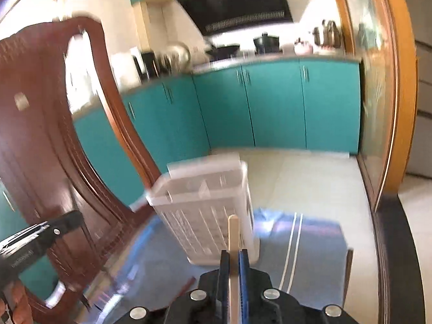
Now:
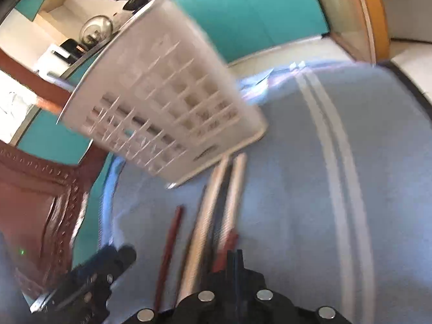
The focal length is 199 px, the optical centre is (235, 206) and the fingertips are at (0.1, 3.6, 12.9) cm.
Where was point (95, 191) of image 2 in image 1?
[135, 233]
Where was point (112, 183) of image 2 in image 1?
[149, 235]
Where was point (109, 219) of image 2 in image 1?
[138, 257]
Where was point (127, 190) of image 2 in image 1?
[162, 249]
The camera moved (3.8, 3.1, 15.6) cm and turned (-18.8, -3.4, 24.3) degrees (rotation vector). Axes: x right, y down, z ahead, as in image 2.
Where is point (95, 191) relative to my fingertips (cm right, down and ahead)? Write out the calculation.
Match in image 1: (135, 233)
Lens distortion: too large to triangulate
Depth ≈ 24.8 cm
Right of the camera ≈ -21.2 cm
Down from the camera ≈ -2.2 cm
Offset = (right, down, depth) − fingertips = (-21.2, -2.2, 24.8) − (0.1, 3.6, 12.9) = (-21.3, -5.8, 11.9) cm
Would closing now pinch that exact spot? no
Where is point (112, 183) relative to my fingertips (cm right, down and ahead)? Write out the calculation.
Match in image 1: (149, 235)
Lens distortion: too large to triangulate
Depth ≈ 26.2 cm
Right of the camera ≈ -18.8 cm
Down from the camera ≈ -3.4 cm
Offset = (right, down, depth) − fingertips = (-18.8, -3.4, 26.2) − (0.1, 3.6, 12.9) = (-18.9, -7.0, 13.3) cm
Would closing now pinch that exact spot? no
